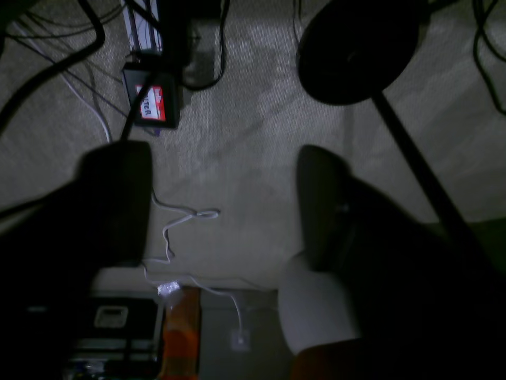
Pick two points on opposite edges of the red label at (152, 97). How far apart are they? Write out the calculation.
Real size ≈ 7.1 cm
Edges: (152, 86), (152, 119)
Size in pixels = 119 − 86 = 33 px
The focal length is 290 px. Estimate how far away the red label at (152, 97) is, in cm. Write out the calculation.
Distance from the camera = focal length × real size / size in pixels = 290 × 7.1 / 33 = 62.4 cm
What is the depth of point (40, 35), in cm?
58.2
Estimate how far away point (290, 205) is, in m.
0.956
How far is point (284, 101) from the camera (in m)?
0.674
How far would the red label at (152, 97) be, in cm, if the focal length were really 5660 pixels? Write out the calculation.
Distance from the camera = focal length × real size / size in pixels = 5660 × 7.1 / 33 = 1217.8 cm
